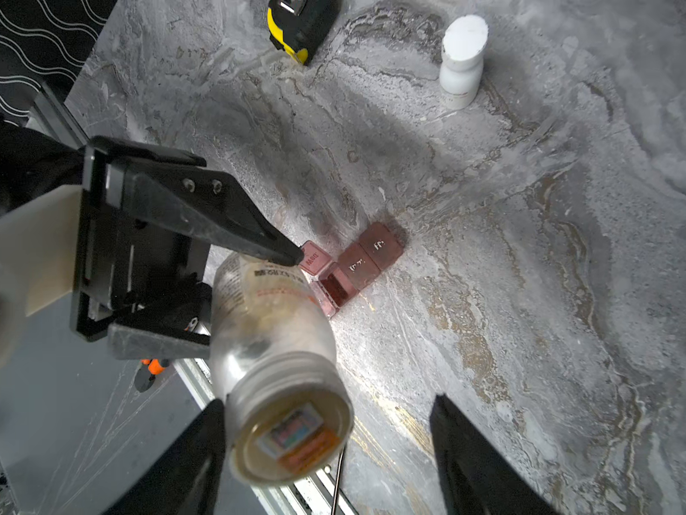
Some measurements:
Query: Sideways move to line up with the cap located at (293, 441), please. (in cm)
Result: 1 left
Query: Sideways move to line up with the containers located at (360, 267), please. (in cm)
Result: 3 right
Query: Distance from the jaw tips to the containers located at (360, 267) along the approach axis in cm? Number only.
Result: 18
